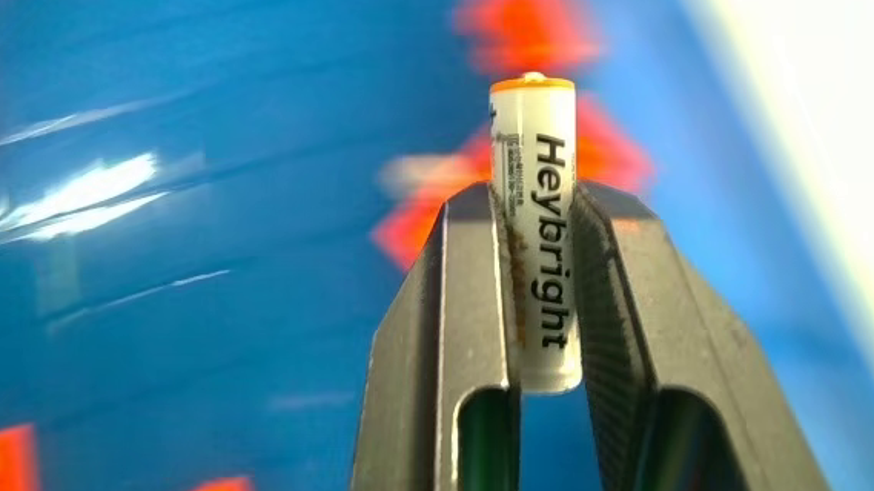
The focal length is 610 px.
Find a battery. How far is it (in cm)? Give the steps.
Pixel: (532, 108)
Edge pixels: (532, 72), (539, 391)
Apparent span = √((539 − 532)² + (391 − 72)²) = 319 px
Actual span ≈ 4.9 cm
Depth = focal length × actual span / apparent span = 610 × 4.9 / 319 = 9.4 cm
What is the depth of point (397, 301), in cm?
7.0
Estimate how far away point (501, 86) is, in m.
0.097
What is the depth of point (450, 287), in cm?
6.8
